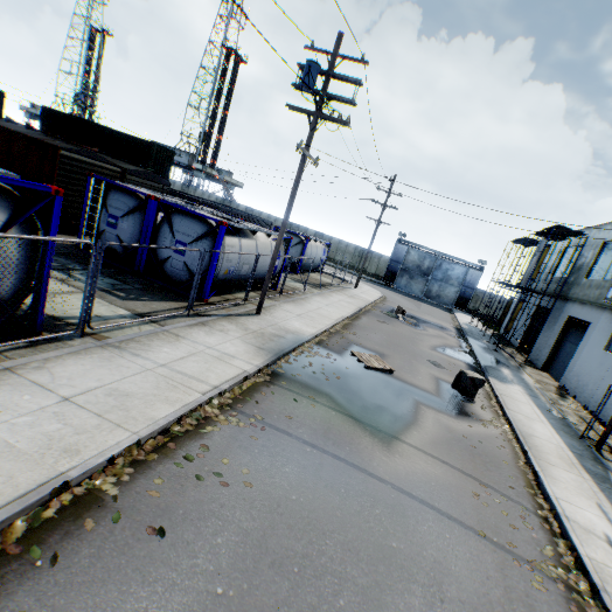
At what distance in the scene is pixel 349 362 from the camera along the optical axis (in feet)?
43.8

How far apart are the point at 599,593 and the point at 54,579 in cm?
765

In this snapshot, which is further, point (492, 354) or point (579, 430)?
point (492, 354)

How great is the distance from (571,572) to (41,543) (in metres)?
7.98

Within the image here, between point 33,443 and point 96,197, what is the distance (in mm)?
12689

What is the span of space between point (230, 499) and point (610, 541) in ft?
25.1

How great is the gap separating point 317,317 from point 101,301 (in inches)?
364

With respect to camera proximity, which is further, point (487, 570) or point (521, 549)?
point (521, 549)

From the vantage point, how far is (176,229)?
14265 mm

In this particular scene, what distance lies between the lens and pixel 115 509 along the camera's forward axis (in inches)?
187

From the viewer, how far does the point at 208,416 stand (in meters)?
7.38

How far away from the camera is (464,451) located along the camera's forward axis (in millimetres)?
9231

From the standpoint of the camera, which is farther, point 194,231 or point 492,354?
point 492,354

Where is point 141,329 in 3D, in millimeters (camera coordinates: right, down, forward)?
(-4210, 664, 9979)

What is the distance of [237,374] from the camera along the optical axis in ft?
30.0

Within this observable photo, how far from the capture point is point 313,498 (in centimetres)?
596

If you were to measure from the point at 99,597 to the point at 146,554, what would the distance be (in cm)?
61

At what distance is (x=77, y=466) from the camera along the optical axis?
5.00m

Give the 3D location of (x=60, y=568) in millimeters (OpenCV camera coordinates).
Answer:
(-2541, 2737, 3888)

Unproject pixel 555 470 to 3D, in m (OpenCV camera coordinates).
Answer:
(6.71, 4.42, 9.32)

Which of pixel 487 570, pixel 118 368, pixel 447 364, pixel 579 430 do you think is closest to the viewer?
pixel 487 570

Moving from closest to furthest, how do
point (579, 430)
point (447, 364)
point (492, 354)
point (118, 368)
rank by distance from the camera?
point (118, 368) → point (579, 430) → point (447, 364) → point (492, 354)

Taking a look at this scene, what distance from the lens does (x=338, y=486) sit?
642 cm
